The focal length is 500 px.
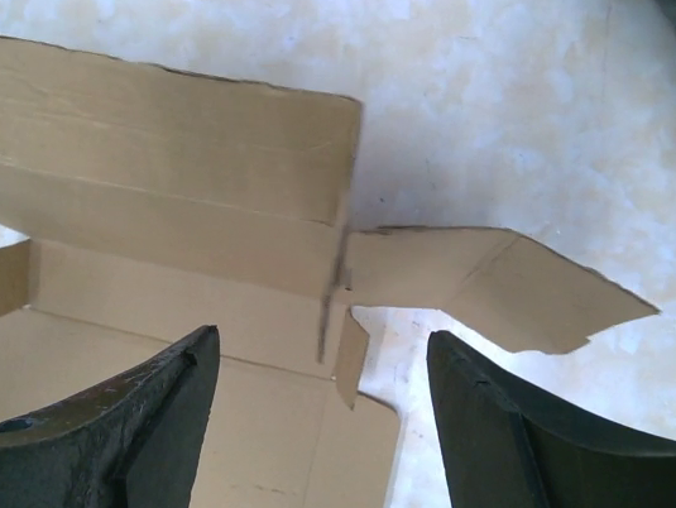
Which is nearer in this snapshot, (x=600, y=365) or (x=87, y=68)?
(x=87, y=68)

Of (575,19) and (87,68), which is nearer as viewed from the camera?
(87,68)

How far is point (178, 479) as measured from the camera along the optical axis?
0.107m

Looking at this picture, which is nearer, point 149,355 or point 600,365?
point 600,365

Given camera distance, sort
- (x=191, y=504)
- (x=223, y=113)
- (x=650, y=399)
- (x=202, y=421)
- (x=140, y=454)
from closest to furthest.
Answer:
(x=140, y=454)
(x=202, y=421)
(x=223, y=113)
(x=650, y=399)
(x=191, y=504)

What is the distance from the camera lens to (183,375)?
10.9 cm

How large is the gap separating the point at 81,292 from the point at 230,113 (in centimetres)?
30.2

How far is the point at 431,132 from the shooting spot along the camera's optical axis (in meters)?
0.363

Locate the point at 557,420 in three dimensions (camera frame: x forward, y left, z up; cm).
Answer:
(7.8, -3.5, -2.7)

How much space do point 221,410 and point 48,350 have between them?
0.499ft

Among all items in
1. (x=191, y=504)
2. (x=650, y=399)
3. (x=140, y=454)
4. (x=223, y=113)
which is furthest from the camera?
(x=191, y=504)

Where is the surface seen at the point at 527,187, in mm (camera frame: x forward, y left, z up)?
(357, -135, 47)

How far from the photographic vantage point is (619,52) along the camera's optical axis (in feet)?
1.147

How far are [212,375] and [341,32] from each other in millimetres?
306

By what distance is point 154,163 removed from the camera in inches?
6.95

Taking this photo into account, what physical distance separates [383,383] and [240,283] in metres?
0.132

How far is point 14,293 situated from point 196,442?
0.333 m

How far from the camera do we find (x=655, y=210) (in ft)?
1.145

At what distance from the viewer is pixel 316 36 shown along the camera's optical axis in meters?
0.370

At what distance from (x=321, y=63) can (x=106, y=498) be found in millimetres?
347

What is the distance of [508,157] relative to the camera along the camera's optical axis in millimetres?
358

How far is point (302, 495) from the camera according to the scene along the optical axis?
0.376 metres

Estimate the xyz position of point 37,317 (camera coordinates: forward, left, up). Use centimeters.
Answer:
(39.4, 24.5, -5.2)
